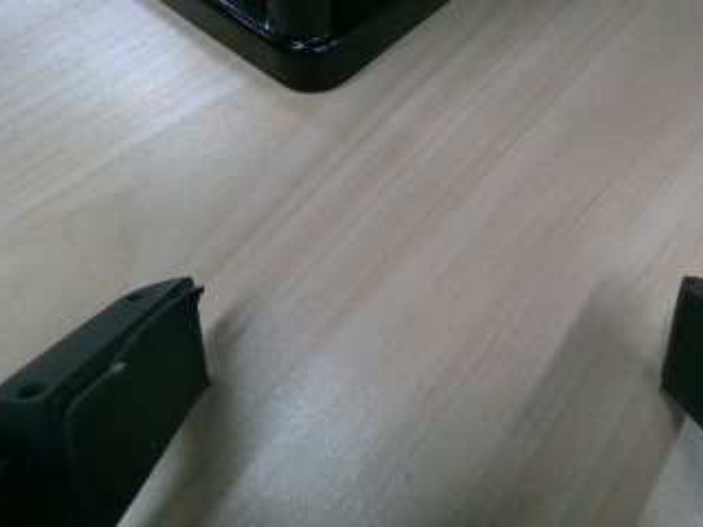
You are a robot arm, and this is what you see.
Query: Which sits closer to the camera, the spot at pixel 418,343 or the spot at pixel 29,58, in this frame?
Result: The spot at pixel 418,343.
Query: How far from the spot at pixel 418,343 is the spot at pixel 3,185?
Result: About 0.110m.
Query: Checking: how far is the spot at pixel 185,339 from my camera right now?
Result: About 0.080m.
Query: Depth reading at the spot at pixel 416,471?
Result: About 0.090m.
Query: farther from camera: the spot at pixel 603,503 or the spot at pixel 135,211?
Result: The spot at pixel 135,211.
